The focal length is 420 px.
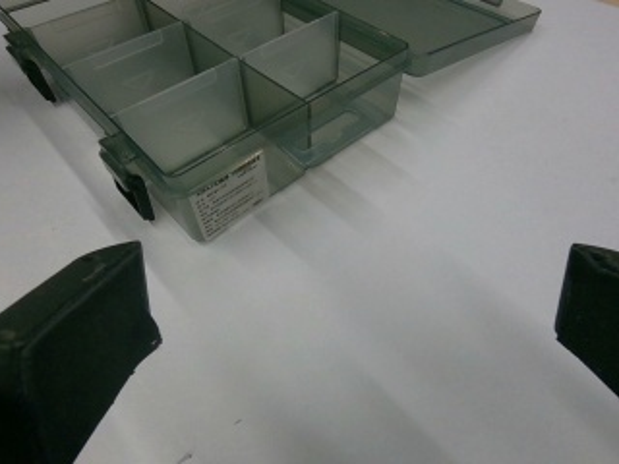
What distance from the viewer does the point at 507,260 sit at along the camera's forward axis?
170 mm

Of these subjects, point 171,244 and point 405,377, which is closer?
point 405,377

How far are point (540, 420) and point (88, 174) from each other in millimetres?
217

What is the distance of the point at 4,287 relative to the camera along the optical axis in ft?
0.557

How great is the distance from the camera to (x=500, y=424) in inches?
5.24

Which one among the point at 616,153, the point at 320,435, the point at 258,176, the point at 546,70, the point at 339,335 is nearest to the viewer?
the point at 320,435

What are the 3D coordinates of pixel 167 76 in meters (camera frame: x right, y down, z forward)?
(-0.076, -0.084, 0.226)

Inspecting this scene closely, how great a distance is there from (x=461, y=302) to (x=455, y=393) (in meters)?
0.035

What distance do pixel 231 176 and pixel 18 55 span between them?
15.3 centimetres

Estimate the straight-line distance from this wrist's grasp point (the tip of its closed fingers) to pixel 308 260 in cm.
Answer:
6.3

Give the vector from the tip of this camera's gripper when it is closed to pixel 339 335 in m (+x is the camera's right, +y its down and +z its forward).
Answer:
(0.000, 0.031, 0.041)

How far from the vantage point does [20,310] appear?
64 mm

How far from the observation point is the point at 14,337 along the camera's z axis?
0.058 m

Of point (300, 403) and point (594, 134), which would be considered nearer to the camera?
point (300, 403)

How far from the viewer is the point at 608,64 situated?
0.825 ft

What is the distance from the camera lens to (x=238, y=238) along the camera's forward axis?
181mm

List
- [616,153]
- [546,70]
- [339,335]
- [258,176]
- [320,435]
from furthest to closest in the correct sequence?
[546,70]
[616,153]
[258,176]
[339,335]
[320,435]

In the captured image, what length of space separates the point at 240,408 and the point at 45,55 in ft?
0.599

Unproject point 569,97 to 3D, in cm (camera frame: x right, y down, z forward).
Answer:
(14.7, -7.6, 23.3)

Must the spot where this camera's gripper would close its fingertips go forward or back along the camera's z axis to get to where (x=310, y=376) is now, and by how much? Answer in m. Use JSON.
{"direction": "forward", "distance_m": 0.033}

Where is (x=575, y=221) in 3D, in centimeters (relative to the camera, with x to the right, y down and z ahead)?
(11.6, -0.5, 18.1)

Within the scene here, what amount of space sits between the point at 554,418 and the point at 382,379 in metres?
0.056

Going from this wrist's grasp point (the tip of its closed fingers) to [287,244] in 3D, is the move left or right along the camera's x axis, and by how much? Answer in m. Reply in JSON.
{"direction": "left", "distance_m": 0.020}

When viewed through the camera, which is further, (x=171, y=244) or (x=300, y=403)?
(x=171, y=244)

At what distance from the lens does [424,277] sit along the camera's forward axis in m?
0.167

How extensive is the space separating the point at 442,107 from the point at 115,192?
176 millimetres

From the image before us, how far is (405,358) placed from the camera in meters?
0.147
